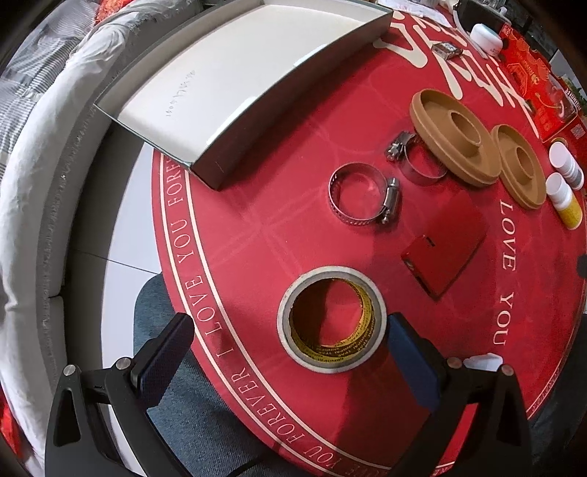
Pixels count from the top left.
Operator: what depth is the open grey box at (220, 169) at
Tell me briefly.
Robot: 124 mm, roughly.
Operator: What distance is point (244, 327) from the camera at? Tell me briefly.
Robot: 123 mm.
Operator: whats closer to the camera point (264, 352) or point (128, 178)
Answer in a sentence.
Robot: Point (264, 352) is in front.
